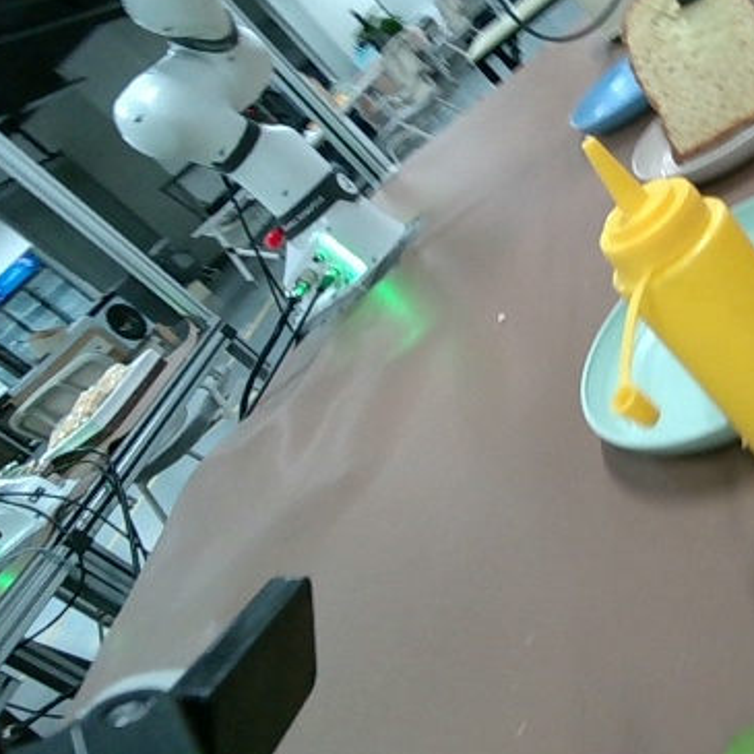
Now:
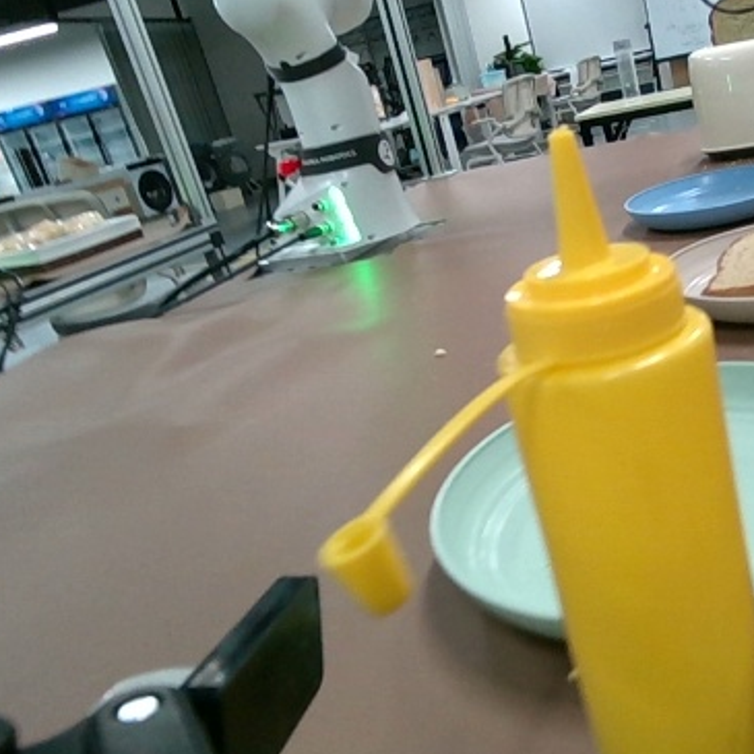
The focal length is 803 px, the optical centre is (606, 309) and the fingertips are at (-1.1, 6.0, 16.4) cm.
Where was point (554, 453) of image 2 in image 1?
[678, 324]
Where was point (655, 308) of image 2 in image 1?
[696, 208]
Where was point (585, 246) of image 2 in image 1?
[628, 193]
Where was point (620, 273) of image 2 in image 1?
[667, 199]
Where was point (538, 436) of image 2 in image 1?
[663, 318]
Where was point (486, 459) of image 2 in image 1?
[599, 362]
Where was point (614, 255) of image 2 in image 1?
[655, 189]
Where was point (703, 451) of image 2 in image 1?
out of view
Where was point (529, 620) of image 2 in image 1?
[693, 442]
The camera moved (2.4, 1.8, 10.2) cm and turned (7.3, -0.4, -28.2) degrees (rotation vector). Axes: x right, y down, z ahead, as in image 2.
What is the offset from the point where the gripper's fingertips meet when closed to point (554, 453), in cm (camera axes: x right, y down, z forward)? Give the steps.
Match in image 1: (678, 324)
Lens distortion: small
Corrected for the turn = (678, 324) rotated by (-7.3, 0.4, 28.2) degrees = (644, 457)
Shift in x = 644 − 554 = 90 px
Pixels from centre = 644 − 606 = 38 px
Depth = (focal length × move right − pixels from centre × move ahead) ÷ shift = (803 × 2.4 − 38 × 10.2) ÷ 90 = (1927.2 − 387.6) ÷ 90 = 1539.6 ÷ 90 = 17.1 cm
Right of the camera = (x − centre x) × depth ÷ focal length = (554 − 606) × 17.1 ÷ 803 = -1.1 cm
Down from the camera = (y − centre y) × depth ÷ focal length = (453 − 309) × 17.1 ÷ 803 = 3.1 cm
Offset = (right, down, depth) − fingertips = (-1.1, 3.1, 17.1) − (-1.1, 6.0, 16.4) = (0.0, -2.9, 0.7) cm
If I closed now, would that point be between the fingertips? no
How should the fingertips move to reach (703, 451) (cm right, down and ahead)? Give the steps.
Match in image 1: out of view, so can't triangulate
Depth by eye ≈ 16.5 cm
Right of the camera = (x − centre x) × depth ÷ focal length = (703 − 606) × 16.5 ÷ 803 = 2.0 cm
Down from the camera = (y − centre y) × depth ÷ focal length = (451 − 309) × 16.5 ÷ 803 = 2.9 cm
Offset = (right, down, depth) − fingertips = (2.0, 2.9, 16.5) − (-1.1, 6.0, 16.4) = (3.1, -3.1, 0.1) cm
If I closed now, would that point be between the fingertips? no
